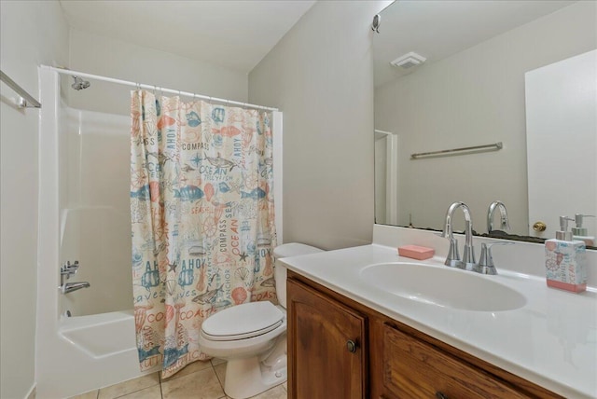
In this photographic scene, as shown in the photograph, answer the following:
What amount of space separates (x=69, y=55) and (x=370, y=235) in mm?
2579

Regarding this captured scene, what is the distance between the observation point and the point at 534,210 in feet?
2.67

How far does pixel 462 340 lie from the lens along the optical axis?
45 cm

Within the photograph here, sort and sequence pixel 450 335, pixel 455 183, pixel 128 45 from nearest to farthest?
pixel 450 335, pixel 455 183, pixel 128 45

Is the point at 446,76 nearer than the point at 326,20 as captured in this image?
Yes

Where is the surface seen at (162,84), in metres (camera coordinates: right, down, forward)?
(-1.22, -1.03, 2.34)

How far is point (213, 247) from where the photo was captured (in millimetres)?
1776

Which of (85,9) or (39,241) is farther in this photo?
(85,9)

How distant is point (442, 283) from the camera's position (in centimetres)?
88

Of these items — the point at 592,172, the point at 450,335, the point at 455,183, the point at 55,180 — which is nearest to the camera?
the point at 450,335

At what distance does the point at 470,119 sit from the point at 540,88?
0.20m

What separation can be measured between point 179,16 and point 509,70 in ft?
6.69

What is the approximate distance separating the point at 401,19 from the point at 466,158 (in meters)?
0.74

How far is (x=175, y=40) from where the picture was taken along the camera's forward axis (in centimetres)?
216

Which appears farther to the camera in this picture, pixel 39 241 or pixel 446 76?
pixel 39 241

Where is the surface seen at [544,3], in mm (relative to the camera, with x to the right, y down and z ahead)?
(753, -601, 799)

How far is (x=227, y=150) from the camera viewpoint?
1854 mm

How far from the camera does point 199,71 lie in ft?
8.21

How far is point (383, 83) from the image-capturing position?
4.17 feet

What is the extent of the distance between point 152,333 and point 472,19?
224 centimetres

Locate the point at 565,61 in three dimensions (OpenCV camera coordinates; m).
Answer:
(0.78, -0.40, 0.76)

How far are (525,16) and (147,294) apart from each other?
7.04 feet

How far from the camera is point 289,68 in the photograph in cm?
202
